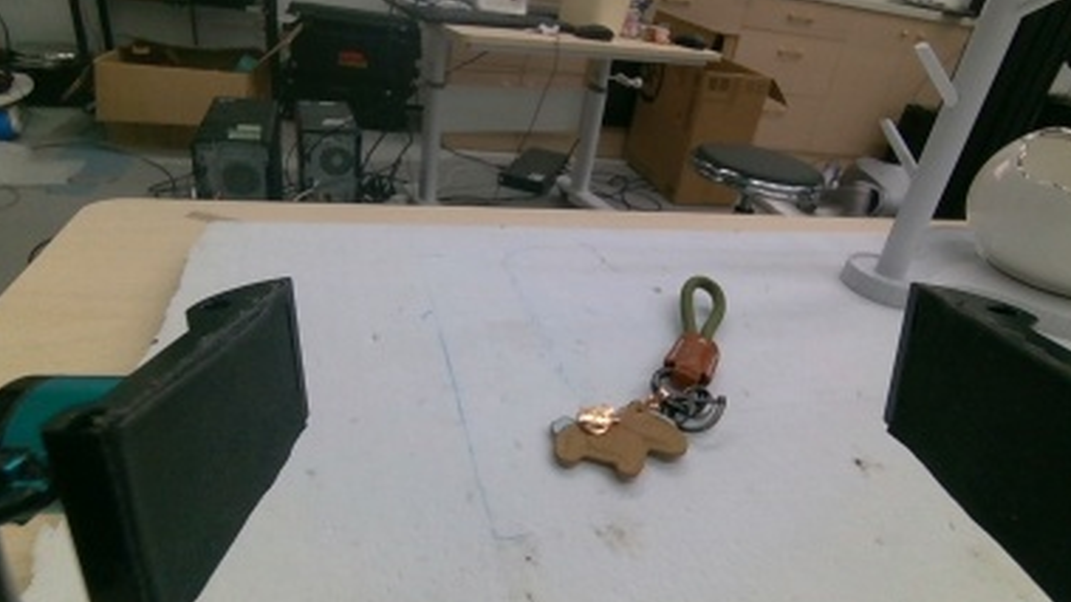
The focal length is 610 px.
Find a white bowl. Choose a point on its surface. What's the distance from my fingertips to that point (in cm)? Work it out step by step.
Where the fingertips would meet: pixel (590, 305), depth ≈ 11.2 cm
White bowl: pixel (1052, 187), depth ≈ 40.7 cm
Forward = object depth − fingertip depth = 40.7 − 11.2 = 29.5 cm
Right of the fingertips ≈ 33.8 cm
Down from the fingertips ≈ -6.1 cm
Total distance = √(forward² + right² + down²) = √(29.5² + 33.8² + (-6.1)²) = 45.3 cm
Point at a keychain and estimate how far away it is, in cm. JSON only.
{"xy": [611, 433], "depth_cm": 25.6}
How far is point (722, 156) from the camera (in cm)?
139.4
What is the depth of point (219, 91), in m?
2.067
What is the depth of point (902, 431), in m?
0.092
